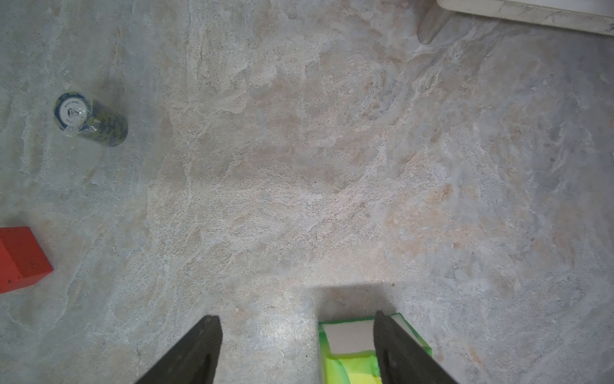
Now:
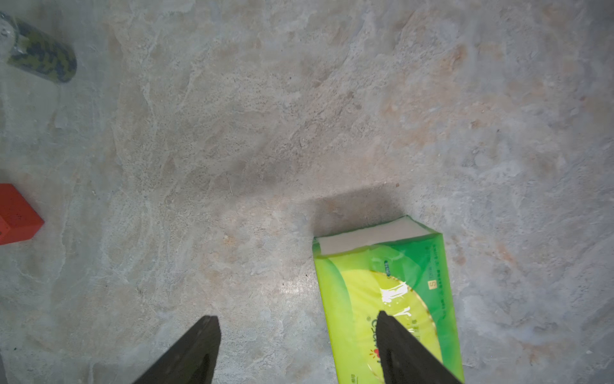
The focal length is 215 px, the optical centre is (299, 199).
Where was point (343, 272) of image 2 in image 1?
[350, 372]
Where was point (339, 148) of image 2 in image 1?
[349, 245]
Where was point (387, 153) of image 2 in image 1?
[387, 257]
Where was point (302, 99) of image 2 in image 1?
[323, 200]
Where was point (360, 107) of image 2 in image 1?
[369, 215]
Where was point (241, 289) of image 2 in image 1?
[242, 362]
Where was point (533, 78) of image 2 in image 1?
[498, 218]
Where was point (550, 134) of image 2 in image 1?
[509, 262]
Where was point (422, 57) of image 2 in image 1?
[420, 186]
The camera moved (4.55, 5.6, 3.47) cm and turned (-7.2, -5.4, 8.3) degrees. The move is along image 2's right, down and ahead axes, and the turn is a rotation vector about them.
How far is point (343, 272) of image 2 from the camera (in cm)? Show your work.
In image 1: (350, 372)
Lens distortion: small, but non-square pixels can throw off triangulation
Depth by eye ≈ 15.4 cm
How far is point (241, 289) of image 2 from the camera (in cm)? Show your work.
In image 1: (242, 362)
Lens distortion: small, but non-square pixels can throw off triangulation
Depth by eye ≈ 23.1 cm
